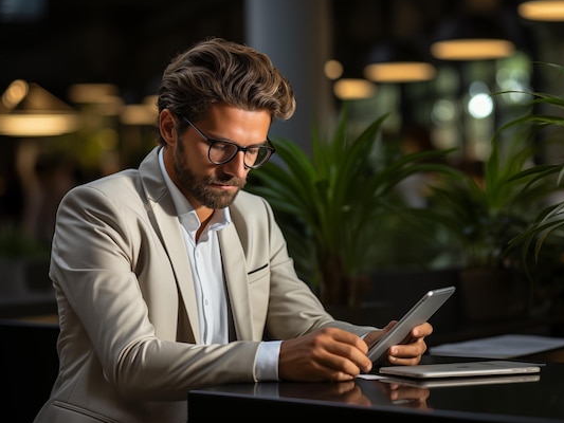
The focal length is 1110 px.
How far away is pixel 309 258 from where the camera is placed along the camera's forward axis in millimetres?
3981

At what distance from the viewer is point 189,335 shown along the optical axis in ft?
8.22

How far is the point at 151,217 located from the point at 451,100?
44.4 feet

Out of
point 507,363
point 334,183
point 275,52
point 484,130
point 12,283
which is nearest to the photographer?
point 507,363

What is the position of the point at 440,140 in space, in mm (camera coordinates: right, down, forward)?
(2219, -999, 15473)

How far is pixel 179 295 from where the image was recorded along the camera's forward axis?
2511 millimetres

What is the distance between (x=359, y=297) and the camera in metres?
3.90

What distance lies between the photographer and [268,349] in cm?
216

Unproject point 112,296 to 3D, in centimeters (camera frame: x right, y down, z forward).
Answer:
(-35, 18, 231)

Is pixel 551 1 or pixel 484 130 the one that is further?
pixel 484 130

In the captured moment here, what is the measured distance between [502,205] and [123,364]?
2510mm

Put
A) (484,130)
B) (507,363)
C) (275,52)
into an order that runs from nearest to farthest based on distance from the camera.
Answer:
(507,363) → (275,52) → (484,130)

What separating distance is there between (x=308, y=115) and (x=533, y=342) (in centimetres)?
231

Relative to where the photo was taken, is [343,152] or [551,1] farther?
[551,1]

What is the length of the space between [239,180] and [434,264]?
4.14 m

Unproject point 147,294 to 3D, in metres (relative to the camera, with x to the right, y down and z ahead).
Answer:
(-0.30, 0.18, 2.46)

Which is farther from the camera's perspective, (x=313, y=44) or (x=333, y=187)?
(x=313, y=44)

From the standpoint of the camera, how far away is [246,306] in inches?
104

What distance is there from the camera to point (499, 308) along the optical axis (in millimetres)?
4328

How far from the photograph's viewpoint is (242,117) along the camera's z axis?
2.44 meters

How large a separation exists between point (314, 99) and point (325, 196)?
2067 millimetres

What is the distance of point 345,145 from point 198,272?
1373 mm

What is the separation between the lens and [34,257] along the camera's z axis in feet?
28.3
